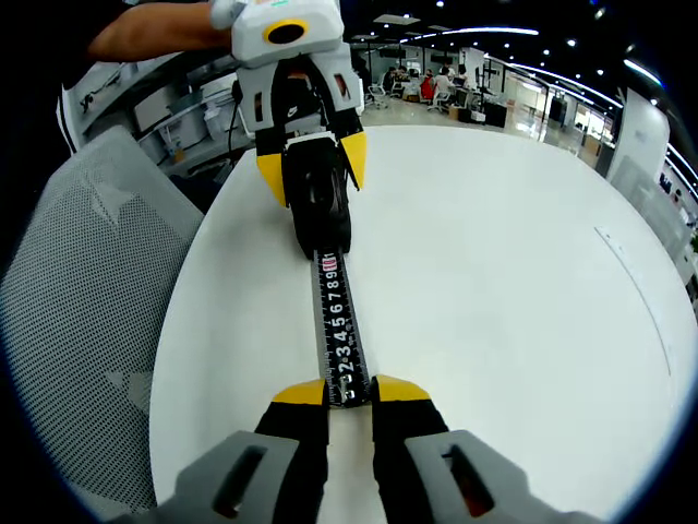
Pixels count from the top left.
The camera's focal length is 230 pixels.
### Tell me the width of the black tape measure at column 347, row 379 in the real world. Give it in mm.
22 millimeters

